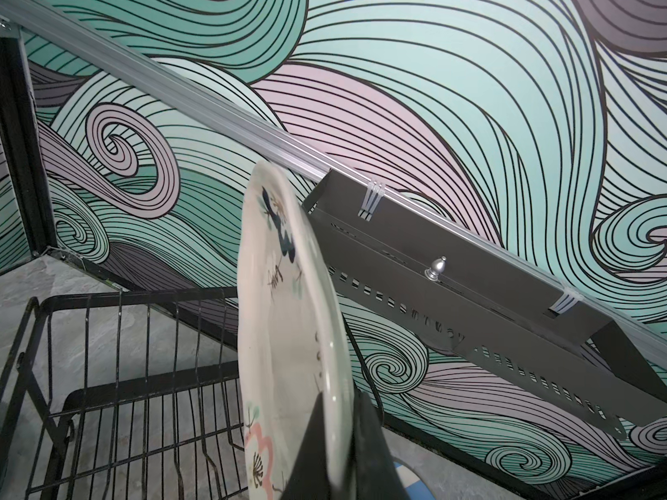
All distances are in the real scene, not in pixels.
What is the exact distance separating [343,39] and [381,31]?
42 mm

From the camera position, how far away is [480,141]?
323 millimetres

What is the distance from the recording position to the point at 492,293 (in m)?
0.367

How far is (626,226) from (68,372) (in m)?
0.776

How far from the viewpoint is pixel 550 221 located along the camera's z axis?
34.5 centimetres

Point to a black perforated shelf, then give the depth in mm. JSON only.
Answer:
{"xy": [472, 311], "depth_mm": 249}

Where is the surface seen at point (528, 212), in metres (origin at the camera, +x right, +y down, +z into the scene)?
(0.246, -0.045, 0.347)

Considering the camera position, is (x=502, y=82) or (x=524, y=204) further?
(x=524, y=204)

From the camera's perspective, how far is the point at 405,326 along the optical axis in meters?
0.279

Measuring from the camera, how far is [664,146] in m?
0.281

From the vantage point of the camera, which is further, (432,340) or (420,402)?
(420,402)

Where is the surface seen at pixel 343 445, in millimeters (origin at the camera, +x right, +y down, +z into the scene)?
(3, 44, 68)

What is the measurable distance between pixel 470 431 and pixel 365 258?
531mm

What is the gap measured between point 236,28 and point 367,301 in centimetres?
33.4

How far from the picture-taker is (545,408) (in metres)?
0.496

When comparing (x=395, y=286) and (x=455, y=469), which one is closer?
(x=395, y=286)

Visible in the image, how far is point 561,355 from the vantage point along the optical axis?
24.7cm

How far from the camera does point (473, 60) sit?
0.291m
